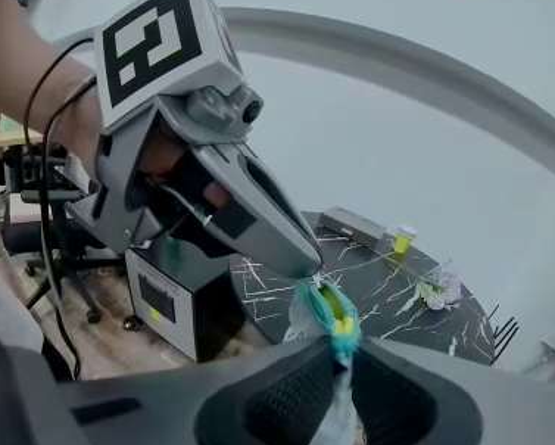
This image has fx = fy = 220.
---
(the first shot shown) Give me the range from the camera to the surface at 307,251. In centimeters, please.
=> 13.7 centimetres
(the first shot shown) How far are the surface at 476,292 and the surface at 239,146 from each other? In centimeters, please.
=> 126.3 centimetres
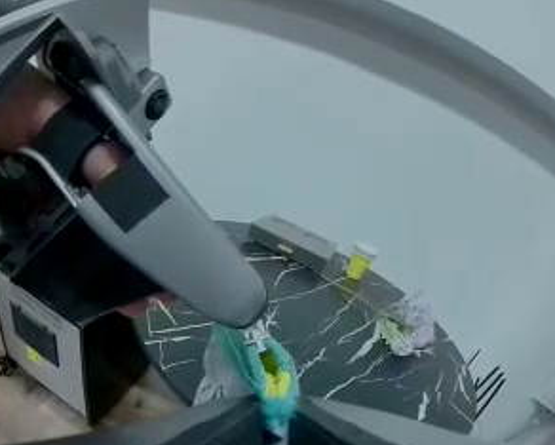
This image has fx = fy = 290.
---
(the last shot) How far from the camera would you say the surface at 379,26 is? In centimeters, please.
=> 81.5 centimetres
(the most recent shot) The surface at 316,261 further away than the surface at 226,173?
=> no
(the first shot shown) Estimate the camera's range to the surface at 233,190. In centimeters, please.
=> 11.7 centimetres
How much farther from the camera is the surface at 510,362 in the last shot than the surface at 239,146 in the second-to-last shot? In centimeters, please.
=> 76.8 centimetres
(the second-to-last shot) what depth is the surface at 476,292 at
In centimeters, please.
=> 79.5 centimetres
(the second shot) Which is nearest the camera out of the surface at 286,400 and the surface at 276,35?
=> the surface at 286,400
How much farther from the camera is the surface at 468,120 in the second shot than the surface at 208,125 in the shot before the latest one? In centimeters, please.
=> 71.1 centimetres
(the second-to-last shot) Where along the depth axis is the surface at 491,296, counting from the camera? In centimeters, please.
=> 76.0 centimetres
